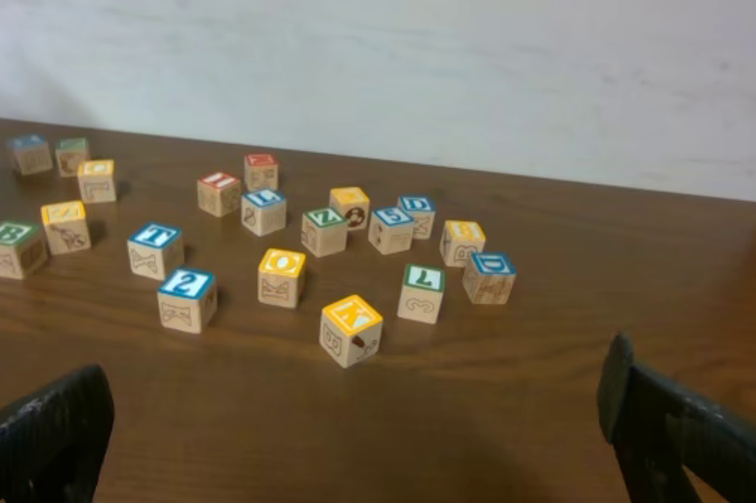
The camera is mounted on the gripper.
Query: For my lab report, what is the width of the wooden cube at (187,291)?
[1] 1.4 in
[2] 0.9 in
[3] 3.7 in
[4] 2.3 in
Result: 1
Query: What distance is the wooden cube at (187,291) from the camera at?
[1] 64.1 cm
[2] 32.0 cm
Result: 2
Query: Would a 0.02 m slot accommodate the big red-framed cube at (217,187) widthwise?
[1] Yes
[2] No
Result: 2
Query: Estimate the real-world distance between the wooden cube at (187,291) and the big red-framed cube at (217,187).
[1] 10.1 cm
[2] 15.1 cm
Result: 2
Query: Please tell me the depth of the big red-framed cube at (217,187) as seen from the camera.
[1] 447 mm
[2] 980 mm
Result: 1
